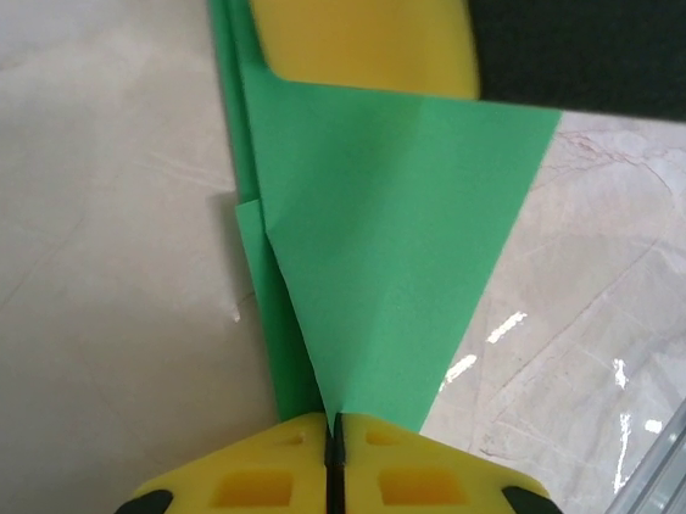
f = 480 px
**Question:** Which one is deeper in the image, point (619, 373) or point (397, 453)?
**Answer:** It's point (619, 373).

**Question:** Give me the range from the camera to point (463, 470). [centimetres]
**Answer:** 6.7 centimeters, roughly.

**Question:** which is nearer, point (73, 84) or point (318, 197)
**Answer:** Point (73, 84) is the nearer one.

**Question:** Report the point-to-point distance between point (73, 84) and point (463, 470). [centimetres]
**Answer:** About 7.5 centimeters.

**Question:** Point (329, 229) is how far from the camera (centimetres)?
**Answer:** Approximately 8.5 centimeters.

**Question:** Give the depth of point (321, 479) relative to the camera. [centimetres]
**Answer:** Estimated at 6.5 centimeters.

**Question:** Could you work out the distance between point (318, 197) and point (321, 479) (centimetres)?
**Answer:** Around 4.4 centimeters, point to point.

